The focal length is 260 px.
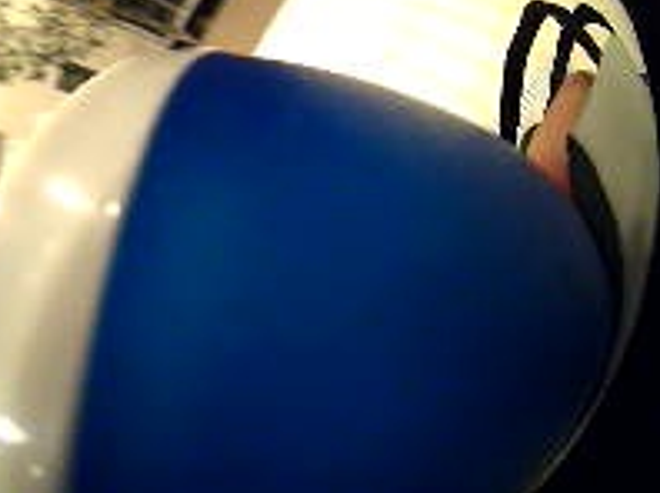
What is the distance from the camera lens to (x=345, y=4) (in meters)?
0.424

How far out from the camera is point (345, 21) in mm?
429

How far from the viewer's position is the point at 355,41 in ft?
1.383

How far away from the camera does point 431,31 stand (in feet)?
1.136
